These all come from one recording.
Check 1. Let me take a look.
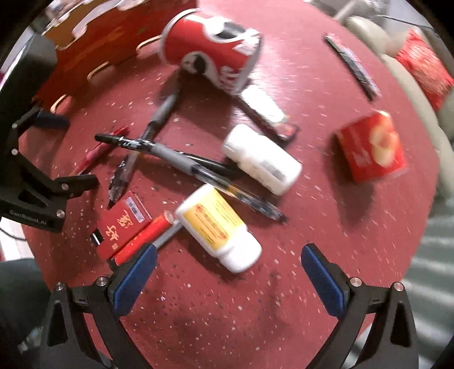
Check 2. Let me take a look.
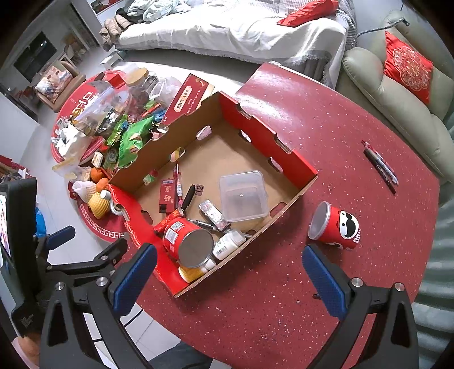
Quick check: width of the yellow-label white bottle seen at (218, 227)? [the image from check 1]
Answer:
approx. 34 mm
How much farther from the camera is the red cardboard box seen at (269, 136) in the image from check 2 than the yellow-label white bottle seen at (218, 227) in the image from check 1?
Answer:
158 mm
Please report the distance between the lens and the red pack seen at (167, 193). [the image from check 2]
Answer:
approx. 318 mm
